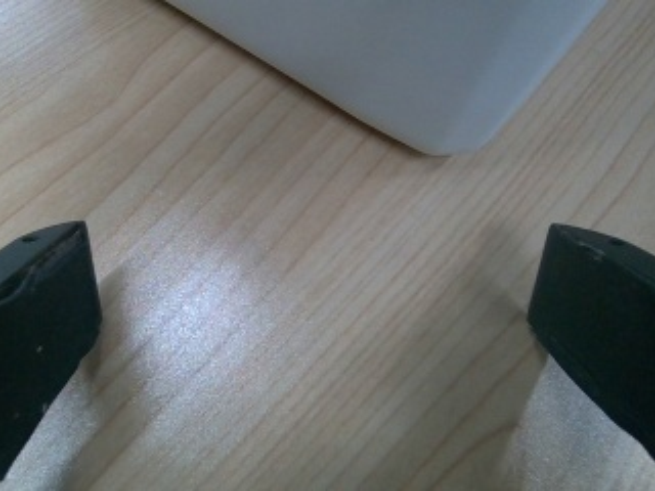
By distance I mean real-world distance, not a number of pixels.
The spot at [203, 221] and the spot at [627, 422] are 4 in apart.
In camera coordinates, the spot at [203, 221] has a depth of 4 in.
The spot at [627, 422] sits 3 in from the camera.
